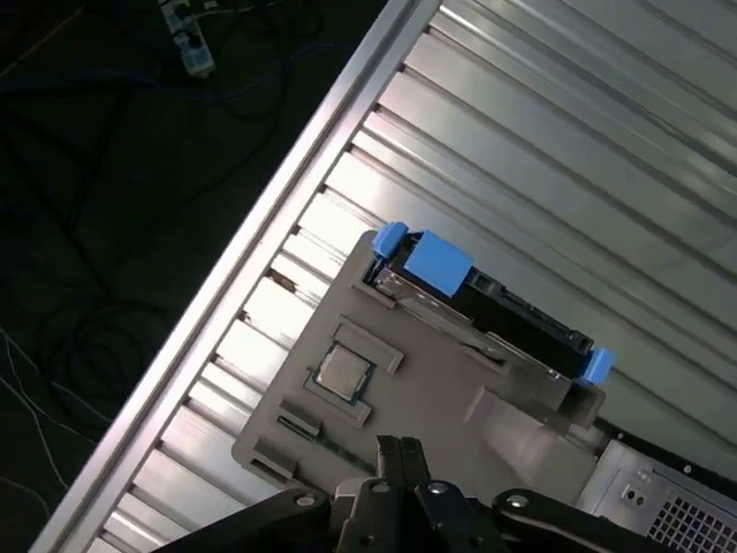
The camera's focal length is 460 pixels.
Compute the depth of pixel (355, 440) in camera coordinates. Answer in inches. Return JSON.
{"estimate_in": 14}
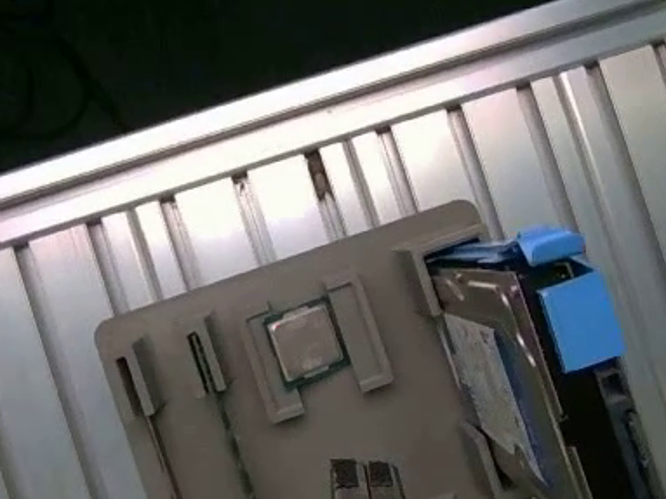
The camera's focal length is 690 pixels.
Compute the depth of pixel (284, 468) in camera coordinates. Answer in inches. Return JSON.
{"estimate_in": 14}
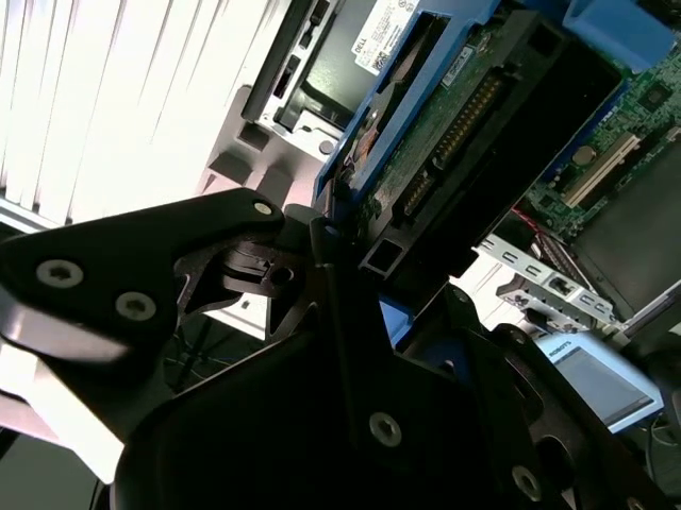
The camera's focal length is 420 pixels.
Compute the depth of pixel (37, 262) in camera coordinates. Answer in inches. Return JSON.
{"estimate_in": 3}
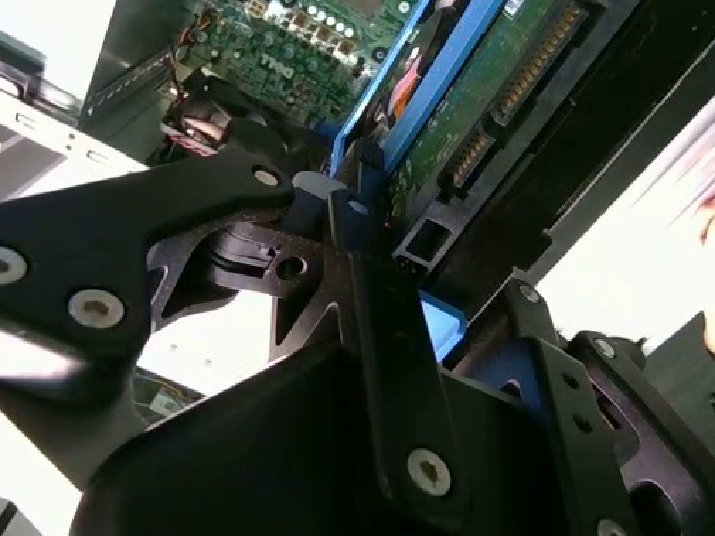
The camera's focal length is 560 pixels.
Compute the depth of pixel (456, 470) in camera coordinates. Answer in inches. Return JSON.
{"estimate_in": 3}
